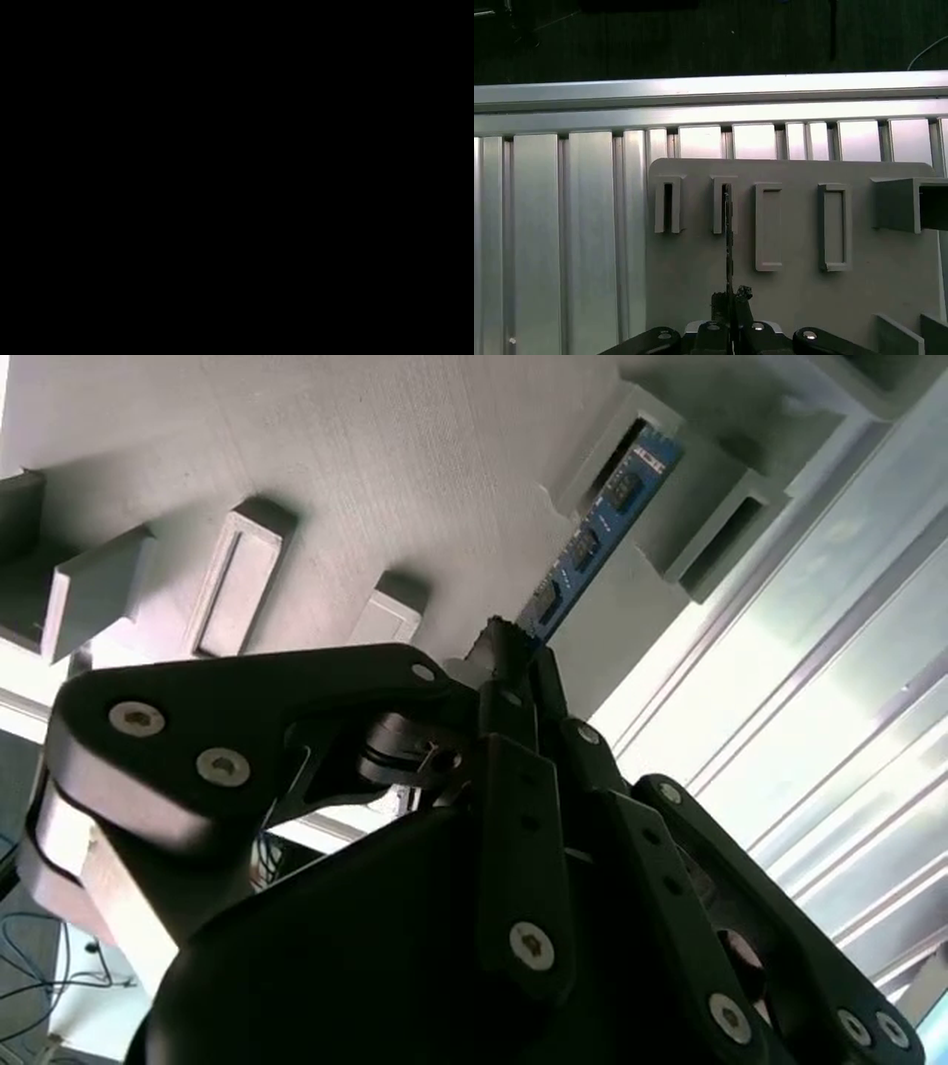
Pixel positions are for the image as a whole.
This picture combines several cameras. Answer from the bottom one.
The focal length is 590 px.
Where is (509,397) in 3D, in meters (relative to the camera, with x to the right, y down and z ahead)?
(0.011, -0.085, 0.161)

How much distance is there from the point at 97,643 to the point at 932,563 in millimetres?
290

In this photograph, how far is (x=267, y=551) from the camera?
17.8 cm

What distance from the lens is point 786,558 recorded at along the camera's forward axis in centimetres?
18.7

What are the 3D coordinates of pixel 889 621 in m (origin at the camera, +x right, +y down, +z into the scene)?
(0.141, -0.029, 0.197)

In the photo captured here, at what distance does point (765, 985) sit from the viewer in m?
0.095

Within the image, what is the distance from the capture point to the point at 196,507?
0.595 ft

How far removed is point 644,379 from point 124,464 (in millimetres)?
153

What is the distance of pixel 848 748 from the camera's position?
224 millimetres

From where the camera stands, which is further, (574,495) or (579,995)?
(574,495)

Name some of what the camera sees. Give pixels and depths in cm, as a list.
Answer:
- grey block (256, 567): 18.1 cm

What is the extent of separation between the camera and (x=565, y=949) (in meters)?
0.069

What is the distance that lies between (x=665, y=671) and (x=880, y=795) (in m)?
0.111

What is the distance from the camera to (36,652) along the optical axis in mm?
168

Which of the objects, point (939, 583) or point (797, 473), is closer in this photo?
point (797, 473)

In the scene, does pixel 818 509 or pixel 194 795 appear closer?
pixel 194 795

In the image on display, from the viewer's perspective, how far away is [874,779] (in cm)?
23.2

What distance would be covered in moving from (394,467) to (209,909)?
14.0 cm
